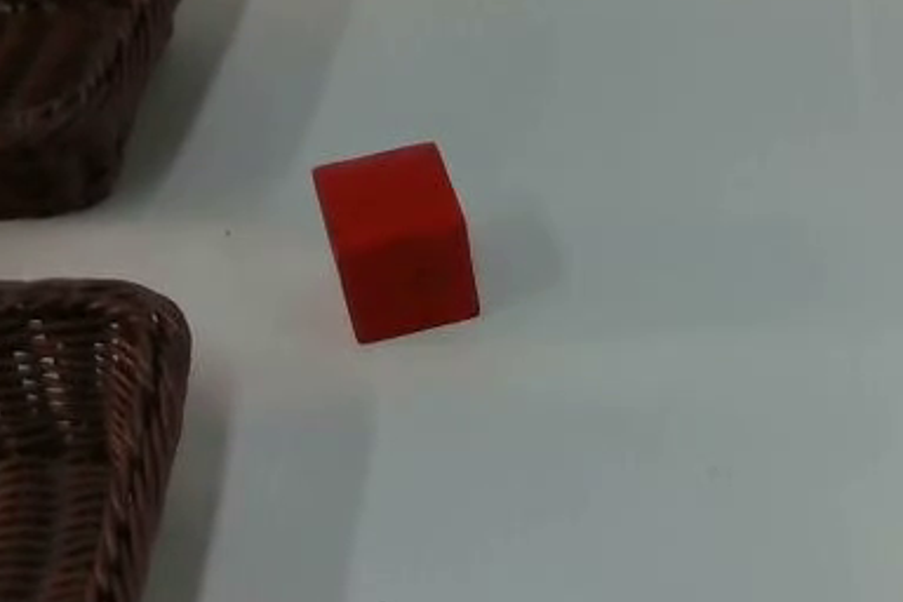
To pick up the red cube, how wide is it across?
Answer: 0.048 m.
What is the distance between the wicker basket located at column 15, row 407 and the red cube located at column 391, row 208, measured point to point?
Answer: 0.147 m.
